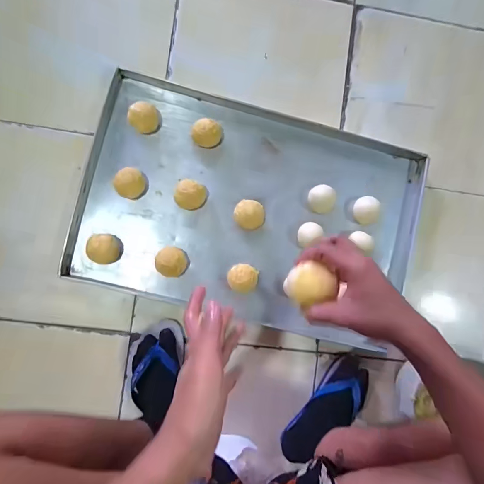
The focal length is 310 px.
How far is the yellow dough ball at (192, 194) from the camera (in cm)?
64.7
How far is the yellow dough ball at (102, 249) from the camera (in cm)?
63.2
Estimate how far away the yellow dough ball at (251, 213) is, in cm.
66.1
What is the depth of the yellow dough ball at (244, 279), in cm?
64.5
